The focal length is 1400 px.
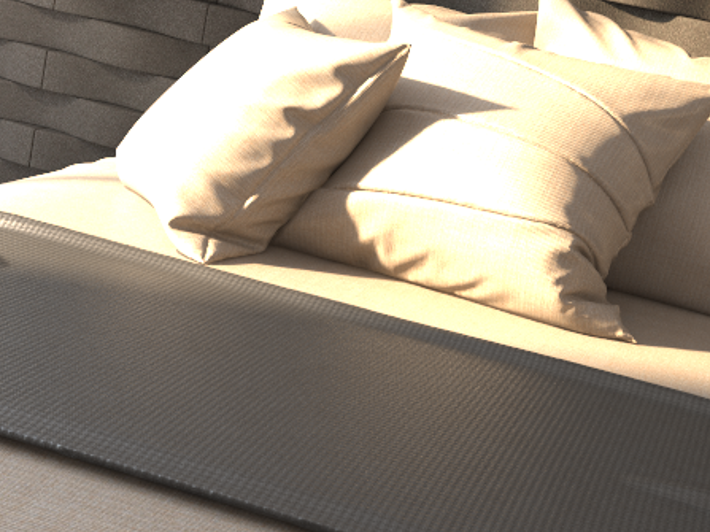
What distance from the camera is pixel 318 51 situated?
2185mm

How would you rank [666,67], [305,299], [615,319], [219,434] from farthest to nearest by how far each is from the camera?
[666,67] > [615,319] > [305,299] > [219,434]

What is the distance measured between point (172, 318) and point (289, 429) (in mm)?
337

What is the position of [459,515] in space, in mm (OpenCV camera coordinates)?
(102, 240, 1366)

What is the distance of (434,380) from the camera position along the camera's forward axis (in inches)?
67.4

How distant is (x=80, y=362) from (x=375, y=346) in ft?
1.29

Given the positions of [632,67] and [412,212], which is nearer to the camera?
[412,212]

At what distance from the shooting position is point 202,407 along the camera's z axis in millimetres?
1512

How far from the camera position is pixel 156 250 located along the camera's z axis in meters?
2.15

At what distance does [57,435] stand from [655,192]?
1210 millimetres

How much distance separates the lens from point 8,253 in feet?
6.31

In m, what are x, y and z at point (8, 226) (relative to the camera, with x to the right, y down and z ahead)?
(-0.49, -0.06, 2.04)

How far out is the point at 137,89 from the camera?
136 inches

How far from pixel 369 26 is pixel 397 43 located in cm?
46

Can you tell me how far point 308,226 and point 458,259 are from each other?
0.26 metres

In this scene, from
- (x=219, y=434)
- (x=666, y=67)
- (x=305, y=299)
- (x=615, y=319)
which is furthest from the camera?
(x=666, y=67)

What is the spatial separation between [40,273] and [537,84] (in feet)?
2.75

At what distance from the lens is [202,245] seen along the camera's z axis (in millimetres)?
2134

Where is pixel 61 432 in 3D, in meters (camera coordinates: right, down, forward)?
(-0.29, 0.16, 1.42)

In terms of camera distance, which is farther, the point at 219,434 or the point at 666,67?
the point at 666,67

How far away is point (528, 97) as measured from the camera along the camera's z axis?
220cm

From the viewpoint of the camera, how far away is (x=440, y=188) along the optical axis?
2.14 m
